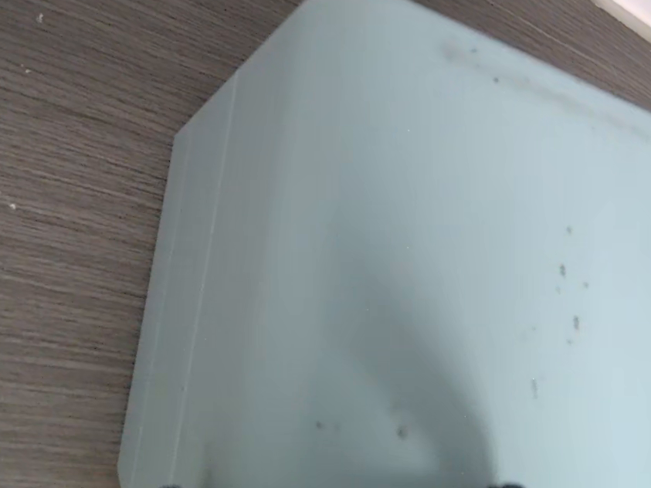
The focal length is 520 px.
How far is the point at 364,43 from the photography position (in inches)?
3.31

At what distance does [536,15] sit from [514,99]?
0.959ft

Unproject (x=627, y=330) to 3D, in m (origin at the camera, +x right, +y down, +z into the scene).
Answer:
(0.065, 0.017, 0.112)

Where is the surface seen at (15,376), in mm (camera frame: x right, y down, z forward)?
(-121, 48, 205)

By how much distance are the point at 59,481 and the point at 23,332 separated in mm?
58

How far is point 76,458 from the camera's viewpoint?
0.704 ft

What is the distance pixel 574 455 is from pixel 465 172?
5.7 centimetres

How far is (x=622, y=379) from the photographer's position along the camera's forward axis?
0.111m

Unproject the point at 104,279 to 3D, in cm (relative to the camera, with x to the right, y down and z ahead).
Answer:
(-9.3, 1.4, 22.0)

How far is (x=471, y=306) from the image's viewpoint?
0.091 m

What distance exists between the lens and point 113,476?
221 millimetres

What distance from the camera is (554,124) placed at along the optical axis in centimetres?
10.3

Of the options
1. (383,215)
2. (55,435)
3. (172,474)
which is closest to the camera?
(383,215)

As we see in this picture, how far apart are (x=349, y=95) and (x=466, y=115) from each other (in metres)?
0.024

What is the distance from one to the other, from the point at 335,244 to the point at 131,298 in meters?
0.170

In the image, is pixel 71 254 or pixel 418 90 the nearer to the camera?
pixel 418 90

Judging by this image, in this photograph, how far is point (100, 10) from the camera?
22.0 centimetres

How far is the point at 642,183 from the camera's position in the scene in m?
0.116

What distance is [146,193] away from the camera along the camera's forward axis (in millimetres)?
228

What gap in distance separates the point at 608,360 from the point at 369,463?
0.199ft

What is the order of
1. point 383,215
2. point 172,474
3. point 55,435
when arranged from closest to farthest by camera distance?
point 383,215 → point 172,474 → point 55,435
